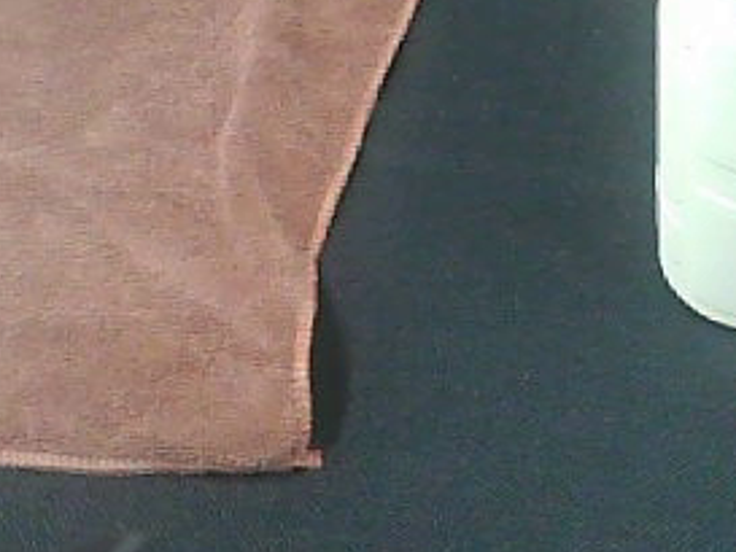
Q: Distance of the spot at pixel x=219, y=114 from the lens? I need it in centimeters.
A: 50.2 centimeters
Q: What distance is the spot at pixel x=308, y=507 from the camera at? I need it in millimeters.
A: 402 millimeters
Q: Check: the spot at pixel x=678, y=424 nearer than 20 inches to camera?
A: yes
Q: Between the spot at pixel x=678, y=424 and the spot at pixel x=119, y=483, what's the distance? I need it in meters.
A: 0.168 meters
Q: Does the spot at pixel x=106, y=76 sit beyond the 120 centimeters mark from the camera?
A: no
